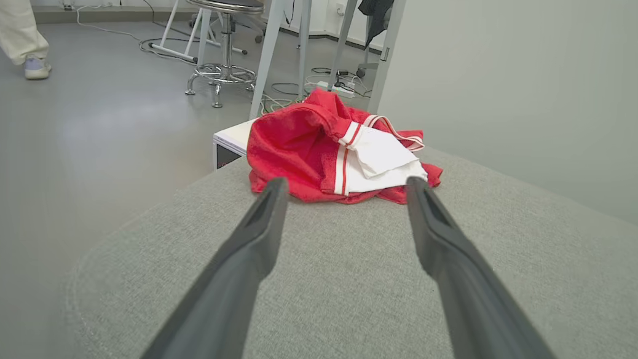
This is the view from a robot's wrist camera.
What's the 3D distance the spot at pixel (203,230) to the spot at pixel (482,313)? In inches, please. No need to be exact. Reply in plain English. Straight-line distance, the spot at pixel (203,230) to the spot at pixel (482,313): 11 in.
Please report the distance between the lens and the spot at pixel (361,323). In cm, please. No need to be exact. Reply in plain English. The camera sees the spot at pixel (361,323) at a depth of 24 cm.
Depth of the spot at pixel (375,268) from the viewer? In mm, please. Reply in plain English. The range from the camera to the spot at pixel (375,268) is 279 mm.
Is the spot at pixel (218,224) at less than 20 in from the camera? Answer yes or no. yes
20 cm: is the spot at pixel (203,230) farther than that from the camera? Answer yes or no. yes
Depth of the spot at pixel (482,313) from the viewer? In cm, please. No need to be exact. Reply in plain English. The spot at pixel (482,313) sits 6 cm from the camera.
